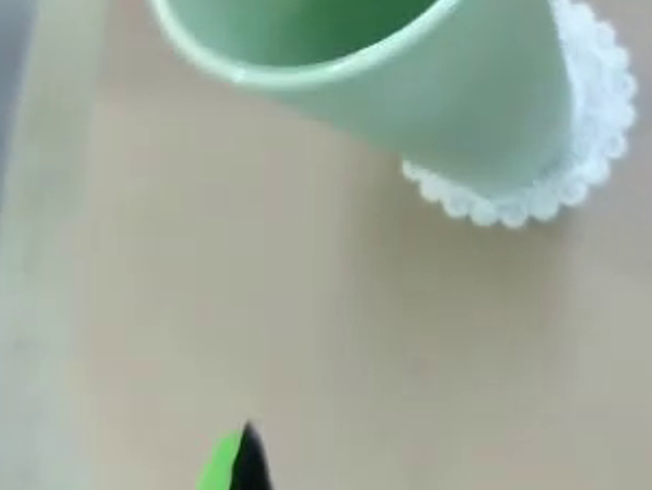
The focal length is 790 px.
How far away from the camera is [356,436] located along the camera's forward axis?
302mm

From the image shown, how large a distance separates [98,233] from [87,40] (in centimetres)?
137.0

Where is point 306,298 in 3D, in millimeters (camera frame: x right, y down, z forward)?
(-8, 21, 318)

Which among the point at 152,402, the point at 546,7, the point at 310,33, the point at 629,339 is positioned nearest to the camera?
the point at 546,7

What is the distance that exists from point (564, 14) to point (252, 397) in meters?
0.199

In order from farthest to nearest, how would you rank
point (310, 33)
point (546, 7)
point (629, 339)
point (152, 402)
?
point (152, 402), point (629, 339), point (310, 33), point (546, 7)

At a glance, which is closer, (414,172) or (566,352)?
(566,352)

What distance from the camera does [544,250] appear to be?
11.04 inches

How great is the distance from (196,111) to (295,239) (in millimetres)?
81

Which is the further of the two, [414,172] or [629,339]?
[414,172]

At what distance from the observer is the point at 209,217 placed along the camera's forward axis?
34.2 centimetres

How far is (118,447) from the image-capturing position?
1.143ft

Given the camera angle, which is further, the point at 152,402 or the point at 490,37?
the point at 152,402

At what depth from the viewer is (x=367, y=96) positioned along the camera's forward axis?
0.517 feet

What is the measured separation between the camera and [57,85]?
162.0 centimetres

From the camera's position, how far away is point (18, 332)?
1562 mm

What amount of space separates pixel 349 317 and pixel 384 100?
0.522 feet

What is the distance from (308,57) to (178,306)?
5.99 inches

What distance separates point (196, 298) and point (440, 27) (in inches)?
8.75

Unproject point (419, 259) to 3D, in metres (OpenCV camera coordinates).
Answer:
(0.035, 0.006, 0.300)

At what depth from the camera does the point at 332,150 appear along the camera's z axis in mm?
322

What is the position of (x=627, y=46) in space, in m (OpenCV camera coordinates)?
(0.113, -0.074, 0.276)

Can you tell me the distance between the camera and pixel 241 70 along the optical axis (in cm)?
15.0
